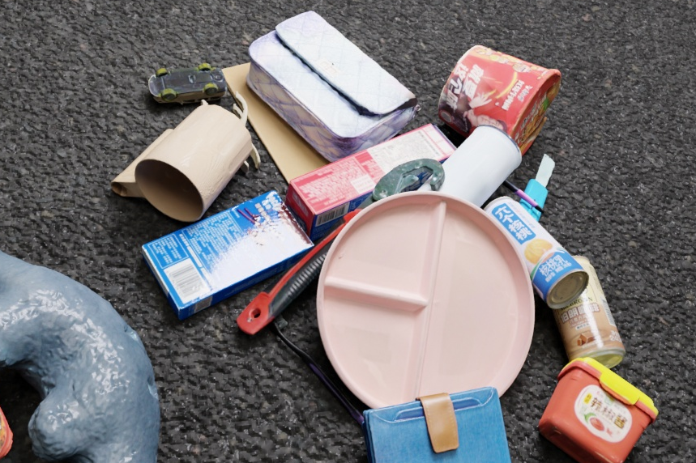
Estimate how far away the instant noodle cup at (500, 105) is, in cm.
93.4
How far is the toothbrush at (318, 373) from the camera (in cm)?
72.4
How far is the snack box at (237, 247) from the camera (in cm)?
77.6
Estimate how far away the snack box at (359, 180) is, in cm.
85.8
